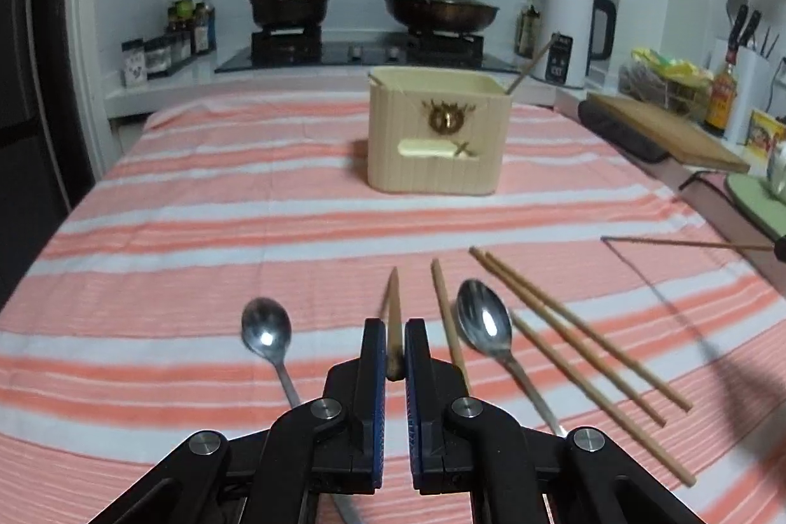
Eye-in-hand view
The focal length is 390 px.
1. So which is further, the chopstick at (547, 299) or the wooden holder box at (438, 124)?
the wooden holder box
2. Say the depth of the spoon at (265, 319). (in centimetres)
roughly 25.6 cm
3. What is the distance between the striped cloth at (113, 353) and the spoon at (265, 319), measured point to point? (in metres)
roughly 0.131 m
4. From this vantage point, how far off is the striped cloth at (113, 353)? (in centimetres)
roughly 23.3 cm
